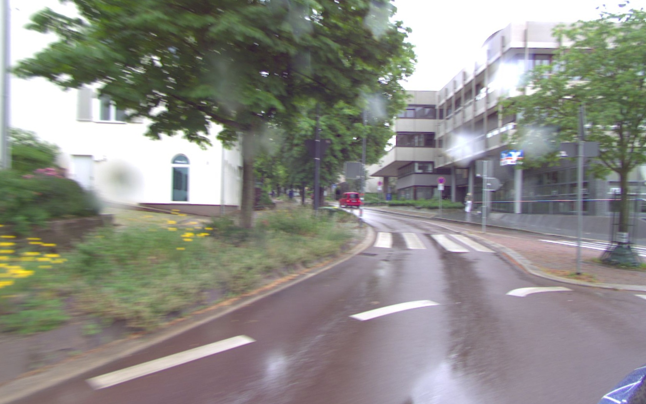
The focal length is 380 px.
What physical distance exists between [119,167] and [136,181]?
3.46ft

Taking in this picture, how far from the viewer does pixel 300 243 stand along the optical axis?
8495 mm

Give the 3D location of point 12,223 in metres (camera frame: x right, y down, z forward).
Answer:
(-5.70, 0.38, 6.79)

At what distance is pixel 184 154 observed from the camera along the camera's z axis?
19153 millimetres

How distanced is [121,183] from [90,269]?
15675 mm

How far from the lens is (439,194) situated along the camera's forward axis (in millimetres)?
39839

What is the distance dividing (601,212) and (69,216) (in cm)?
2787

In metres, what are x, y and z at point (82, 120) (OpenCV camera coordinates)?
(-11.92, -3.90, 18.57)

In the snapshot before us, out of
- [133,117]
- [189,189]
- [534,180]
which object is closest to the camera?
[133,117]

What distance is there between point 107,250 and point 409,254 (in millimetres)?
7590

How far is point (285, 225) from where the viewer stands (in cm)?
1010

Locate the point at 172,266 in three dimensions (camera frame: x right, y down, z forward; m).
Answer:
(-2.07, 0.85, 5.16)

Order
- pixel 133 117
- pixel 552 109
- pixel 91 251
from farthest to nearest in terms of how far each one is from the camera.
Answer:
pixel 552 109 → pixel 133 117 → pixel 91 251

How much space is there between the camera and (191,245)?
6445 millimetres

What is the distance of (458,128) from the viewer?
40.0 m

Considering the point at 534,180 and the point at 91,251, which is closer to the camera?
the point at 91,251

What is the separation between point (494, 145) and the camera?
3073 centimetres

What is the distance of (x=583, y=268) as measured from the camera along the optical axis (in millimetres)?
8071

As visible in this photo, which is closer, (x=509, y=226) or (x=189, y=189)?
(x=189, y=189)

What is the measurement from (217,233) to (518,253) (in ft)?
26.5

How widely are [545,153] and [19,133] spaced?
65.0 feet

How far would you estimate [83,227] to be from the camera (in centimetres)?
855

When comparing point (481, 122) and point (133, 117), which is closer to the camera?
point (133, 117)
